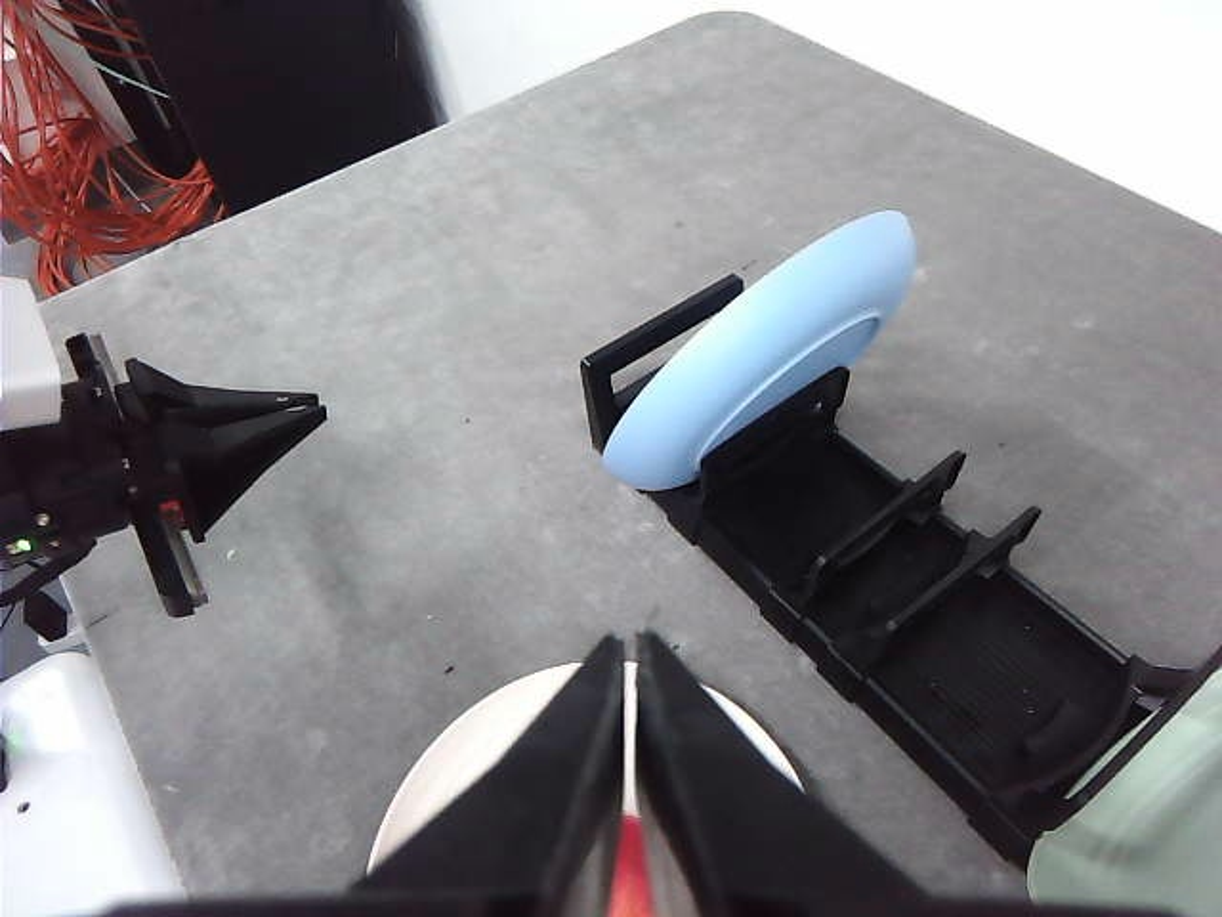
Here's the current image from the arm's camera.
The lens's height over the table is 43 cm.
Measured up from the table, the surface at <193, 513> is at 13 cm.
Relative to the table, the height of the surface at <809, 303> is 18 cm.
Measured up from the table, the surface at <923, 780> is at 0 cm.
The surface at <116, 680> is 0 cm above the table.
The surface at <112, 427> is 17 cm above the table.
